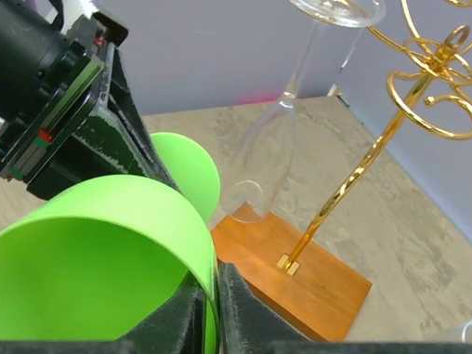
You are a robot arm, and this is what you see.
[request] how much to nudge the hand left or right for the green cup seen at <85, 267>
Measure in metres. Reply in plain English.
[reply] The lateral move that lines the hand up with the green cup seen at <85, 267> is 0.051 metres left.
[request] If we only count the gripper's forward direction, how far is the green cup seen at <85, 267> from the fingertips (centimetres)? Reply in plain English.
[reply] Along where the gripper points, the separation between its tips and the green cup seen at <85, 267> is 0.8 centimetres.
